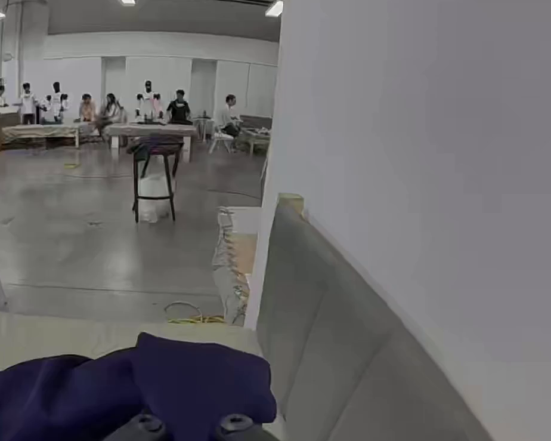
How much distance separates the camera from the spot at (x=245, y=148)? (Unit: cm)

648.9 cm

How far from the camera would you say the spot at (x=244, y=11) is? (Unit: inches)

246.9 in

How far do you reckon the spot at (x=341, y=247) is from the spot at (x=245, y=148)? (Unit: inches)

239.8 in

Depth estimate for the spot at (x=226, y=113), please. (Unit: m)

6.499 m

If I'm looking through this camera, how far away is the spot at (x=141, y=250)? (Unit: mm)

2360 mm

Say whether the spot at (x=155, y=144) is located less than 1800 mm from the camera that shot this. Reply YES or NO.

NO

